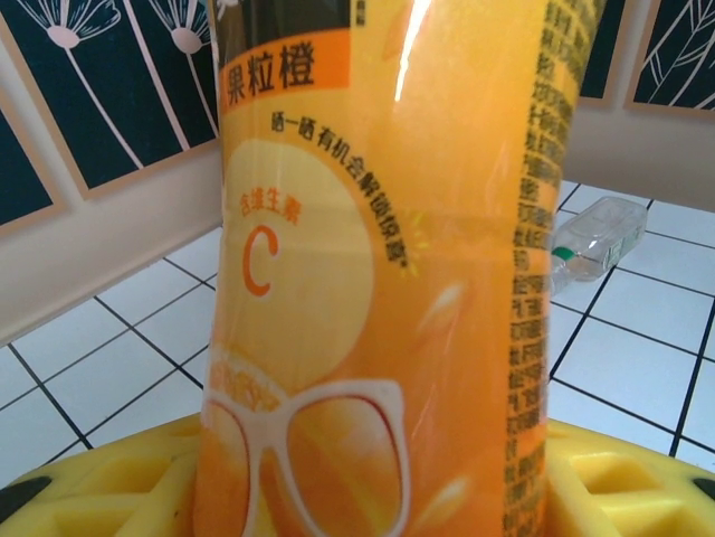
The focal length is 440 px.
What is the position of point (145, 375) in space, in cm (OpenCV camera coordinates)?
(-21.2, 10.5, 44.4)

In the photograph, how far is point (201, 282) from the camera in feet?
1.85

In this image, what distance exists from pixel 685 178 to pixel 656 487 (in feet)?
2.47

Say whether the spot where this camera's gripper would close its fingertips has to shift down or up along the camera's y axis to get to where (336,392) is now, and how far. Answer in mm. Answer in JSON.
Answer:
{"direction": "up", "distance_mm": 20}

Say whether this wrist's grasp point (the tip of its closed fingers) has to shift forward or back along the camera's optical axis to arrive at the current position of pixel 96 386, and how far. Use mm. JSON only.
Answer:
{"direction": "forward", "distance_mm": 344}

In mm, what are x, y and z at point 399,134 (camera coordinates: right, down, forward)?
(5, -16, 53)

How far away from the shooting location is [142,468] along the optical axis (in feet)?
0.23

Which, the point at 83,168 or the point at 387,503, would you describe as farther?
the point at 83,168

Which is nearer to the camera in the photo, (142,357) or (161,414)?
(161,414)

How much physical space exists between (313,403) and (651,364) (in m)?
0.45

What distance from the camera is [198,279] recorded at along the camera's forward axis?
56.8 cm

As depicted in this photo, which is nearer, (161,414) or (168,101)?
(161,414)

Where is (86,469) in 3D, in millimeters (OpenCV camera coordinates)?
(-42, 31, 68)

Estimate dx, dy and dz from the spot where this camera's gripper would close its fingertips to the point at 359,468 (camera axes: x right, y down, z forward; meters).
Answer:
(-0.001, -0.010, -0.041)

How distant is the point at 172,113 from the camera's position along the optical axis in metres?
0.60

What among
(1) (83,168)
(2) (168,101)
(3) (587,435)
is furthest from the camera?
(2) (168,101)

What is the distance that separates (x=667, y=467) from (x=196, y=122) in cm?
67.6

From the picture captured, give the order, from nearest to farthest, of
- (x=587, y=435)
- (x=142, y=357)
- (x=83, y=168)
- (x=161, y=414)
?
(x=587, y=435) → (x=161, y=414) → (x=142, y=357) → (x=83, y=168)

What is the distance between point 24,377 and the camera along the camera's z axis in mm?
456

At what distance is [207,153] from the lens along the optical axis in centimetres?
66.4

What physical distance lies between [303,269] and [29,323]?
618 mm

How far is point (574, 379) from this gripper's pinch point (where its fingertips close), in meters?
0.36

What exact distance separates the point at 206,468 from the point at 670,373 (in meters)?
0.45

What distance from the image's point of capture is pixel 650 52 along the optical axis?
0.60 m

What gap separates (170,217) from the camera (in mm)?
650

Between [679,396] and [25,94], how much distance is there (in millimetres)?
705

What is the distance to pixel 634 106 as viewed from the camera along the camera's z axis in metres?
0.65
